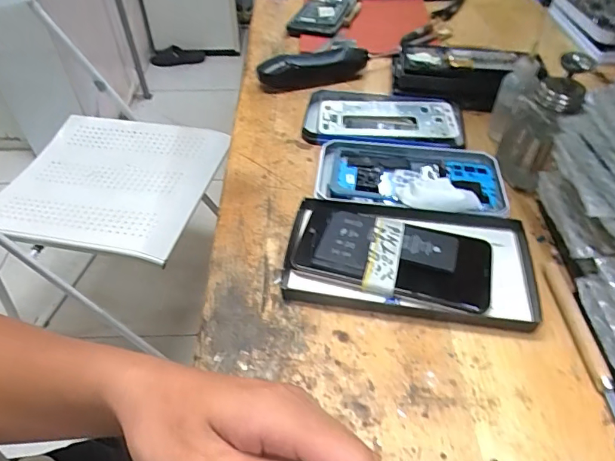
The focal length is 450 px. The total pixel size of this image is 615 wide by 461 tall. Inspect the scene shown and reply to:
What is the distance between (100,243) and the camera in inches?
29.79

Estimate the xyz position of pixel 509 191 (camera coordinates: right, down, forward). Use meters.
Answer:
(0.192, -0.037, 0.434)

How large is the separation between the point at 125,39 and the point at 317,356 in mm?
1748

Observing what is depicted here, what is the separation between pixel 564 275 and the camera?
367 millimetres

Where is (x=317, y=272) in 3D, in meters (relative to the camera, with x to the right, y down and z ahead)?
(0.008, 0.033, 0.359)

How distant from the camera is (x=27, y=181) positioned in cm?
86.1

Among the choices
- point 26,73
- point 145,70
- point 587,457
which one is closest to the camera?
point 587,457

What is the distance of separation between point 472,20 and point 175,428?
0.60m

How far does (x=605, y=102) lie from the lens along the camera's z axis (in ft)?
1.07

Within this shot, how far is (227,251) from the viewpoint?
38.4 cm

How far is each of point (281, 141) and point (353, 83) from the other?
136 mm

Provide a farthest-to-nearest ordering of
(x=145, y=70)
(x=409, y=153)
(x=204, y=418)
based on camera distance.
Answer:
(x=145, y=70) → (x=409, y=153) → (x=204, y=418)

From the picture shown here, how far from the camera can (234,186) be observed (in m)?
0.44

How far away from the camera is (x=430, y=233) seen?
382 mm

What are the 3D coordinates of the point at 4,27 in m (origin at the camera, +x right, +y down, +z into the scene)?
(-0.790, -0.528, 1.184)

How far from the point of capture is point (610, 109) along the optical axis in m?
0.32

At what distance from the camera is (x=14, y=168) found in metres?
1.40

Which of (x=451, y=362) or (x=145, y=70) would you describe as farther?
(x=145, y=70)

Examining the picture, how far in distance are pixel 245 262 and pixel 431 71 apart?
30.7 centimetres

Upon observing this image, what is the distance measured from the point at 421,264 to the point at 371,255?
0.132 ft

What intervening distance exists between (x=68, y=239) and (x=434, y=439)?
0.68 meters

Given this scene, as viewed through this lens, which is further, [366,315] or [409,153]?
[409,153]

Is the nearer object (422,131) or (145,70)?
(422,131)
